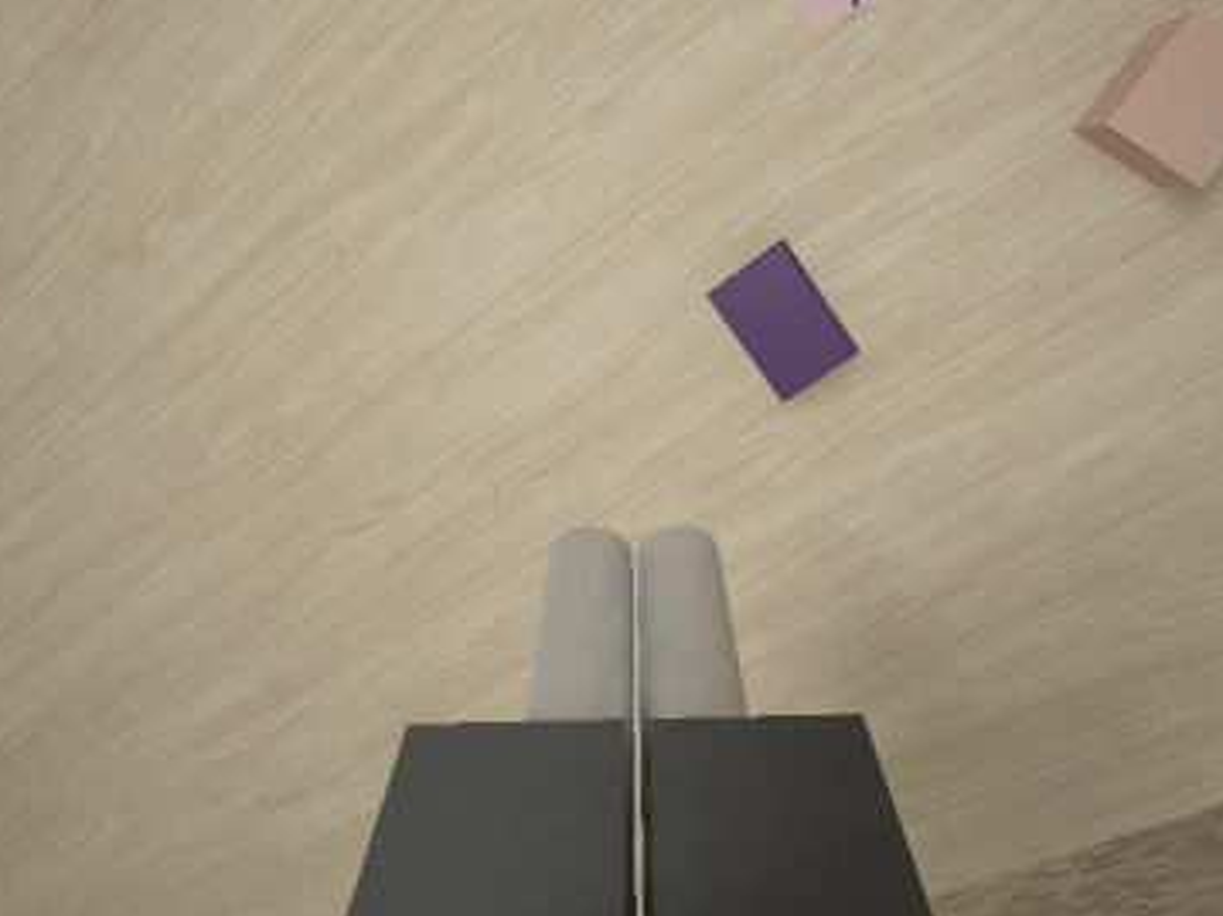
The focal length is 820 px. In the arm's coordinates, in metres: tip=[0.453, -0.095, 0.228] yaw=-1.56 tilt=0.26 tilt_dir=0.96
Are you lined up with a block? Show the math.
Block: pixel (785, 321)
Going straight down, the gripper lands at: (745, 329)
Error right in the picture ≈ 0.017 m
Error up in the picture ≈ 0.004 m
Picture right, in the arm's axes = (cos(yaw), sin(yaw)) = (cos(-1.56), sin(-1.56)) = (0.011, -1.000)
Picture up, in the arm's axes = (-sin(yaw), cos(yaw)) = (1.000, 0.011)
Move = error right × picture right + error up × picture up = 0.017 × (0.011, -1.000) + 0.004 × (1.000, 0.011) = (0.004, -0.017) m
Target = tip + move = (0.453, -0.095) + (0.004, -0.017) = (0.457, -0.112) m
Length of the move = √(0.004² + (-0.017)²) = 0.017 m
Lined up (within 0.02 m)? 0.017 < 0.02, so yes
